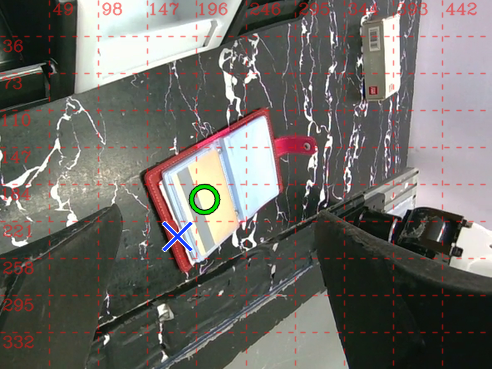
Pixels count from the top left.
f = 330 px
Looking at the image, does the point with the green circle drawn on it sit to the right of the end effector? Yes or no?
No.
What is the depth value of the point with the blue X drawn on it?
11.3 inches.
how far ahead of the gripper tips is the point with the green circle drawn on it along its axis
3.5 inches.
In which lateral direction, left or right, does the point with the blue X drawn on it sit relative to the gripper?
Left.
